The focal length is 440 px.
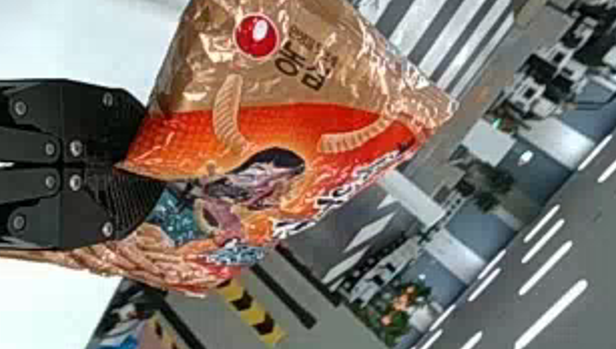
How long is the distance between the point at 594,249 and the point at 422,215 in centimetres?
304.0

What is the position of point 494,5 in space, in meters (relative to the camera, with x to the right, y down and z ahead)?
(1.868, -1.704, 4.348)

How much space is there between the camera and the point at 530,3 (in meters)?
5.43

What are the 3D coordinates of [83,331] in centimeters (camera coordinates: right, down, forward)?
(-43.3, 30.4, 82.9)

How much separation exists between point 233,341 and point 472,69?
4.58 metres

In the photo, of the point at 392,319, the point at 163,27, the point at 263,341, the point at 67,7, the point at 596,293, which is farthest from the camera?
the point at 392,319

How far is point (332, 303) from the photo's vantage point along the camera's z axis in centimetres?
276.4

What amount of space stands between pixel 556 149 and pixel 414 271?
5479mm

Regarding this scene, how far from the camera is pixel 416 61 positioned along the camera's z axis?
12.162ft

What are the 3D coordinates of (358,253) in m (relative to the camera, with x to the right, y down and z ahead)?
(0.971, 1.545, 8.564)

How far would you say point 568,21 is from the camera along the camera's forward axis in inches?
221.37

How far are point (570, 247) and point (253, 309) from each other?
21.732 feet

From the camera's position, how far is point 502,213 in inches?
503.54

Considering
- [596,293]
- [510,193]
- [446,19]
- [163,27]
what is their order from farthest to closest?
1. [510,193]
2. [596,293]
3. [446,19]
4. [163,27]

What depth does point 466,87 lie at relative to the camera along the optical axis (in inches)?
236.75

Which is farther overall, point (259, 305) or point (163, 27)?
point (259, 305)

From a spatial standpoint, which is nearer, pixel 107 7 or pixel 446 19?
pixel 107 7

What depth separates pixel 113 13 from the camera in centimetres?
44.4

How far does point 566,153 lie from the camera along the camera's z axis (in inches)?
470.13

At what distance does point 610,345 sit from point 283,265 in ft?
9.72

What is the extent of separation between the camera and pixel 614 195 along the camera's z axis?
288.88 inches

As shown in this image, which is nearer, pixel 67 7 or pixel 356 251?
pixel 67 7

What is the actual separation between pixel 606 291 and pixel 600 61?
18.051ft
